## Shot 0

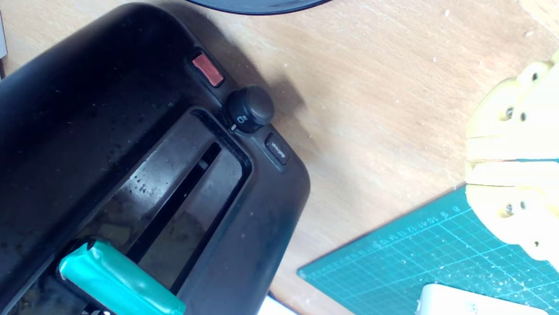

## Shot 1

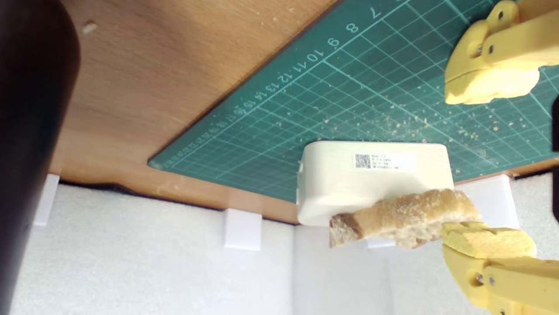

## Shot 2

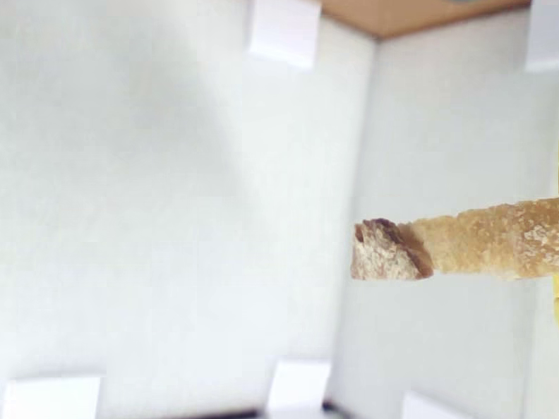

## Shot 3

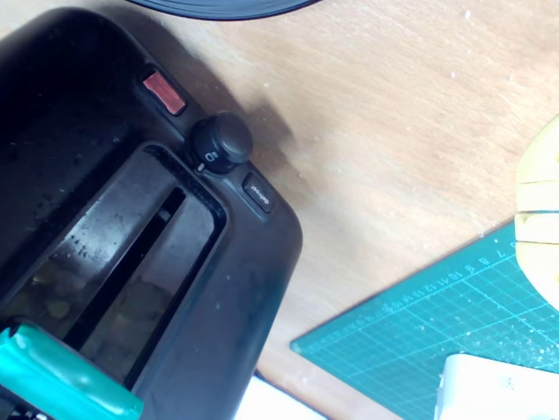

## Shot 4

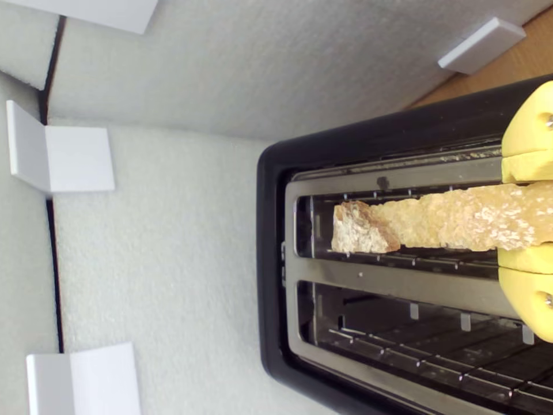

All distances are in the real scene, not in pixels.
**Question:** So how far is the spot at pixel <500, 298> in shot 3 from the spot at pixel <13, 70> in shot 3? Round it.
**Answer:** Around 15 in.

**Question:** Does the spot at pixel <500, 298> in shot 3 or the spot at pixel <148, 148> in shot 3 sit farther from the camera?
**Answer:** The spot at pixel <500, 298> in shot 3.

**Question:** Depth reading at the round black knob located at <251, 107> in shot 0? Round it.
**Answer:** Around 11 in.

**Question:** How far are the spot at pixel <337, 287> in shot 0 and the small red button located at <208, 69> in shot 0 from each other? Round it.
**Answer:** Around 16 in.

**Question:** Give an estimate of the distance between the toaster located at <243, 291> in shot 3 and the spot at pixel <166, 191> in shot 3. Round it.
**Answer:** Around 3 in.

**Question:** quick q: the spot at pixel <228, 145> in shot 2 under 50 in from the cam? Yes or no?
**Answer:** Yes.

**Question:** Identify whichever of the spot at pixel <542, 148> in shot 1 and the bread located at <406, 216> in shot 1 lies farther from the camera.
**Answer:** The spot at pixel <542, 148> in shot 1.

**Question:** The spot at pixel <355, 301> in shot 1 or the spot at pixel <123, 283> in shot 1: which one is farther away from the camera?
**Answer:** The spot at pixel <355, 301> in shot 1.

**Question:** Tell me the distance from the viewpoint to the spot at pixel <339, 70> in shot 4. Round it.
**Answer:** Around 20 in.

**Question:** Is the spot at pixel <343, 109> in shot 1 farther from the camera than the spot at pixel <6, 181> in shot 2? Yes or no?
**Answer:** No.

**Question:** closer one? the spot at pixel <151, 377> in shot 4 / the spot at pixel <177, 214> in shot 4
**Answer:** The spot at pixel <151, 377> in shot 4.

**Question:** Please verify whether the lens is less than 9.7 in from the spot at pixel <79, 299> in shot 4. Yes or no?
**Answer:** No.

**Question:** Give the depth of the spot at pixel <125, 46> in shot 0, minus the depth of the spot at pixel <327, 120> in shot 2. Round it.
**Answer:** -13 in.

